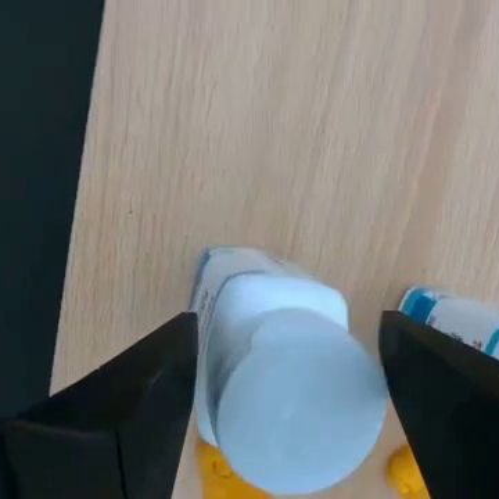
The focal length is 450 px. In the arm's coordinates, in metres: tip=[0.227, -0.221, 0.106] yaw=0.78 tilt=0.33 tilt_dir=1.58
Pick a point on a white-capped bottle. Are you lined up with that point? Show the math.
White-capped bottle: at (291, 388)
Where the gripper would land: (288, 328)
Gap right in the image ≈ -0.007 m
Gap up in the image ≈ -0.004 m
Image right, in the arm's axes = (cos(yaw), sin(yaw)) = (cos(0.78), sin(0.78)) = (0.711, 0.703)
Image up, in the arm's axes = (-sin(yaw), cos(yaw)) = (-0.703, 0.711)
Move = gap right × image right + gap up × image up = -0.007 × (0.711, 0.703) + (-0.004) × (-0.703, 0.711) = (-0.002, -0.008) m
New position = tip + move = (0.227, -0.221) + (-0.002, -0.008) = (0.225, -0.229) m
Length of the move = √((-0.002)² + (-0.008)²) = 0.008 m
Lined up (within 0.02 m)? 0.008 < 0.02, so yes
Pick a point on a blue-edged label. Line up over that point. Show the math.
Blue-edged label: at (465, 319)
Where the gripper would land: (288, 328)
Gap right in the image ≈ 0.075 m
Gap up in the image ≈ -0.011 m
Image right, in the arm's axes = (cos(yaw), sin(yaw)) = (cos(0.78), sin(0.78)) = (0.711, 0.703)
Image up, in the arm's axes = (-sin(yaw), cos(yaw)) = (-0.703, 0.711)
Move = gap right × image right + gap up × image up = 0.075 × (0.711, 0.703) + (-0.011) × (-0.703, 0.711) = (0.061, 0.045) m
New position = tip + move = (0.227, -0.221) + (0.061, 0.045) = (0.288, -0.176) m
Length of the move = √(0.061² + 0.045²) = 0.076 m
Lined up before moving (within 0.02 m)? 0.076 ≥ 0.02, so no
